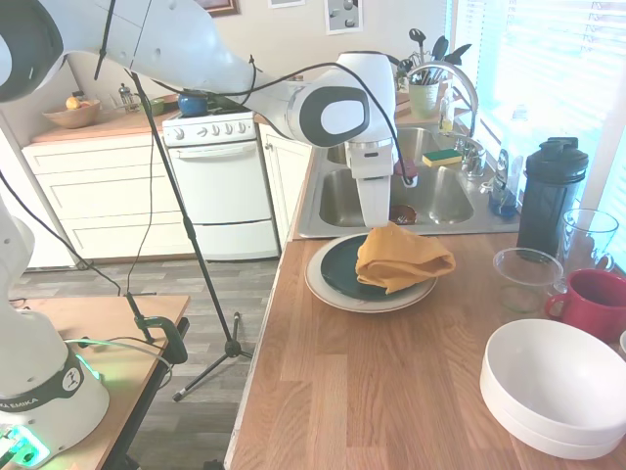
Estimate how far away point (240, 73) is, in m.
0.579
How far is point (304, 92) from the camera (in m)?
0.548
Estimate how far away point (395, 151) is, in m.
0.614
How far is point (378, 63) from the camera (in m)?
0.558
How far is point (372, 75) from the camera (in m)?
0.559
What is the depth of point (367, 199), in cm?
58.9
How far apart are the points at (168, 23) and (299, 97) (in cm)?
19.5
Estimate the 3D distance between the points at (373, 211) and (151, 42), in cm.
36.6
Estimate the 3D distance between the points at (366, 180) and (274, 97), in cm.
20.2
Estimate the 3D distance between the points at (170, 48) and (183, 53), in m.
0.014
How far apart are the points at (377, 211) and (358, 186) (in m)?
0.049
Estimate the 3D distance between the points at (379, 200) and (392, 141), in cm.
10.2
